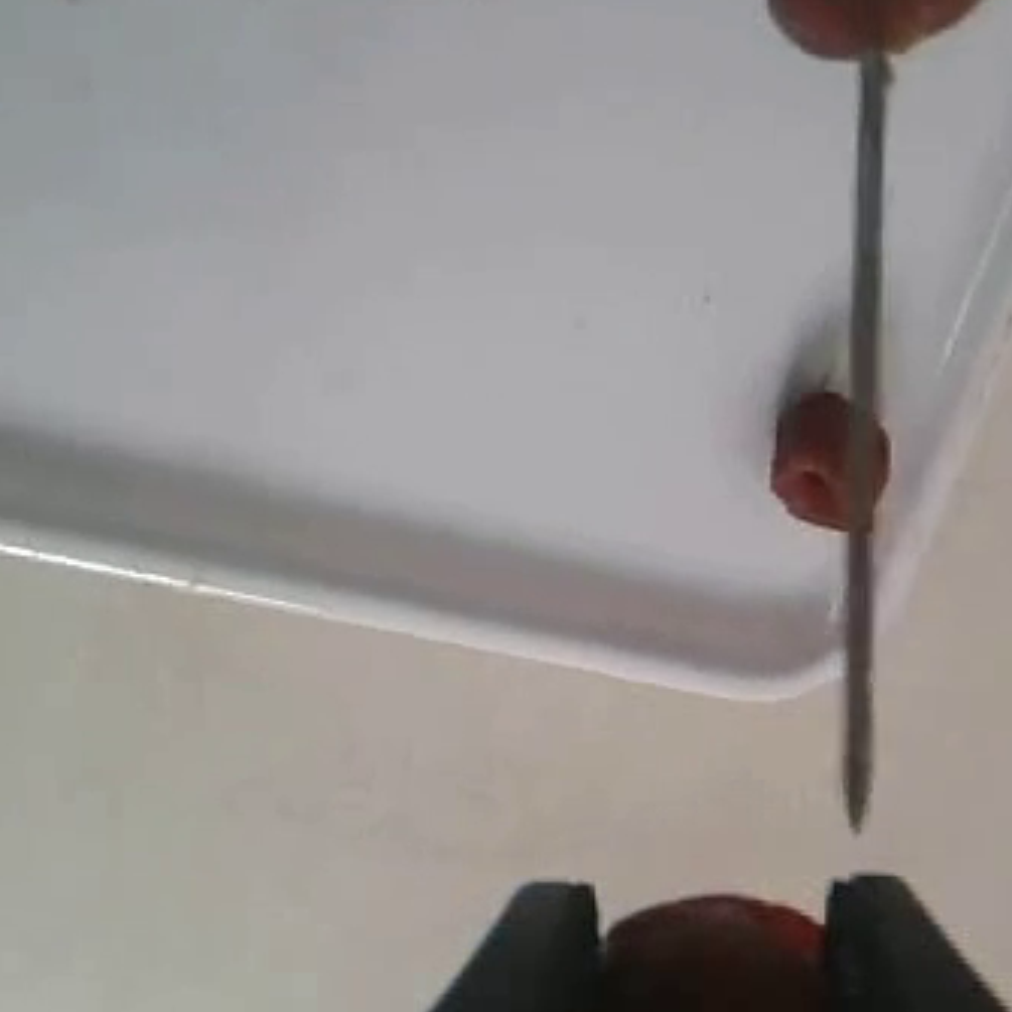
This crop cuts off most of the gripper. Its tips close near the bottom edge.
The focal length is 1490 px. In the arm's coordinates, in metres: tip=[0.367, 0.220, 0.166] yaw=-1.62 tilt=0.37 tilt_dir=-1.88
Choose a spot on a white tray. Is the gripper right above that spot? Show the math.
White tray: at (357, 264)
Going straight down, the gripper lands at: (718, 992)
Gap right in the picture ≈ 0.002 m
Gap up in the picture ≈ 0.015 m
Picture right, in the arm's axes = (cos(yaw), sin(yaw)) = (cos(-1.62), sin(-1.62)) = (-0.049, -0.999)
Picture up, in the arm's axes = (-sin(yaw), cos(yaw)) = (0.999, -0.049)
Move = gap right × picture right + gap up × picture up = 0.002 × (-0.049, -0.999) + 0.015 × (0.999, -0.049) = (0.015, -0.003) m
Target = tip + move = (0.367, 0.220) + (0.015, -0.003) = (0.382, 0.217) m
Length of the move = √(0.015² + (-0.003)²) = 0.015 m
Lined up (within 0.02 m)? 0.015 < 0.02, so yes
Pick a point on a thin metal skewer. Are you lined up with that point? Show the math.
Thin metal skewer: at (862, 672)
Going straight down, the gripper lands at: (718, 992)
Gap right in the picture ≈ 0.109 m
Gap up in the picture ≈ -0.085 m, ignoring height (the point only appears above the landing spot because of the viewpoint)
Picture right, in the arm's axes = (cos(yaw), sin(yaw)) = (cos(-1.62), sin(-1.62)) = (-0.049, -0.999)
Picture up, in the arm's axes = (-sin(yaw), cos(yaw)) = (0.999, -0.049)
Move = gap right × picture right + gap up × picture up = 0.109 × (-0.049, -0.999) + (-0.085) × (0.999, -0.049) = (-0.090, -0.105) m
Target = tip + move = (0.367, 0.220) + (-0.090, -0.105) = (0.277, 0.115) m
Length of the move = √((-0.090)² + (-0.105)²) = 0.138 m
Lined up (within 0.02 m)? 0.138 ≥ 0.02, so no
